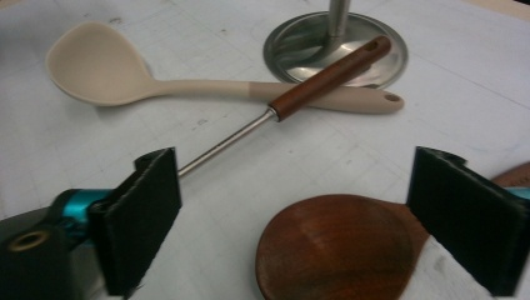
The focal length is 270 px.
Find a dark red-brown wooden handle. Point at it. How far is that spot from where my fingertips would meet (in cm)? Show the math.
Where the fingertips would meet: at (286, 165), depth ≈ 11.2 cm
Dark red-brown wooden handle: at (351, 65), depth ≈ 21.9 cm
Forward = object depth − fingertip depth = 21.9 − 11.2 = 10.7 cm
Right of the fingertips ≈ 6.1 cm
Down from the fingertips ≈ -7.4 cm
Total distance = √(forward² + right² + down²) = √(10.7² + 6.1² + (-7.4)²) = 14.4 cm
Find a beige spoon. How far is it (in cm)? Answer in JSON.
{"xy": [98, 71], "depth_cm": 25.6}
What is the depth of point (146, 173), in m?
0.08
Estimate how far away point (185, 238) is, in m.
0.18
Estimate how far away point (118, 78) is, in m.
0.27
